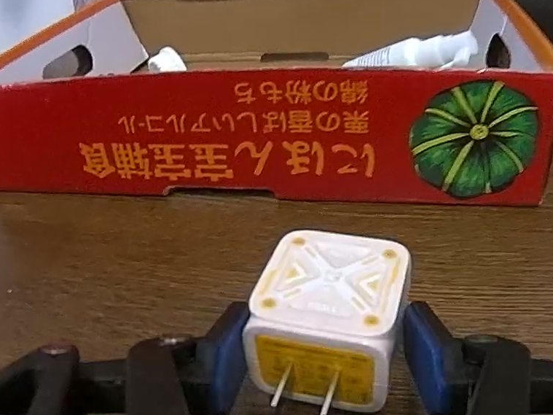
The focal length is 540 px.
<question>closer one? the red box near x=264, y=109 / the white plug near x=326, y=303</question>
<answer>The white plug.</answer>
